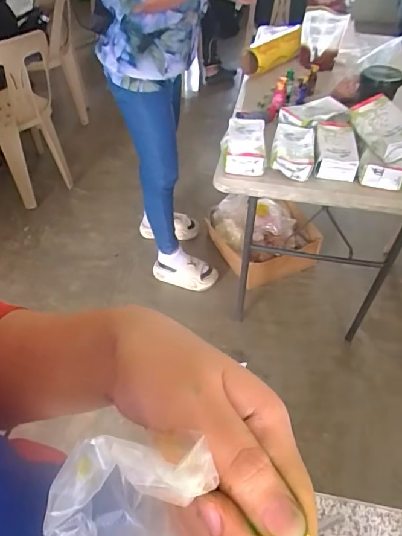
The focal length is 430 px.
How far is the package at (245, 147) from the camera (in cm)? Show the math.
Edge pixels: (243, 119), (243, 176)
Real size ≈ 15.1 cm
Apparent size = 176 - 119 = 57 px
Distance from the camera = focal length × real size / apparent size = 430 × 15.1 / 57 = 113.9 cm
